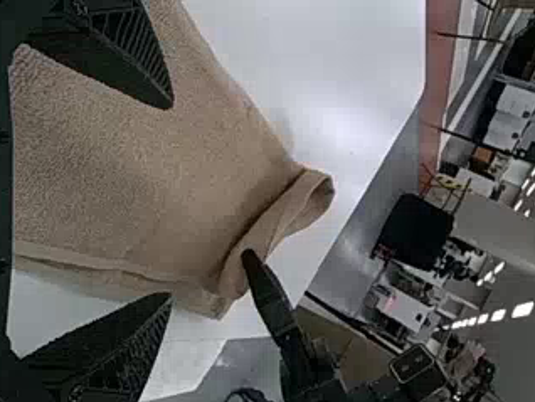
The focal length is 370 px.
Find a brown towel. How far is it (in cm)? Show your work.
Pixel: (158, 189)
Edges: (20, 267), (235, 84)
Span in pixels = √((235 − 20)² + (267 − 84)²) = 282 px
True span ≈ 18.8 cm
Distance = focal length × true span ÷ span in pixels = 370 × 18.8 ÷ 282 = 24.7 cm
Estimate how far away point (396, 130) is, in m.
0.74
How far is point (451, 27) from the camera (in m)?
3.57
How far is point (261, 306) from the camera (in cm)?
34.3
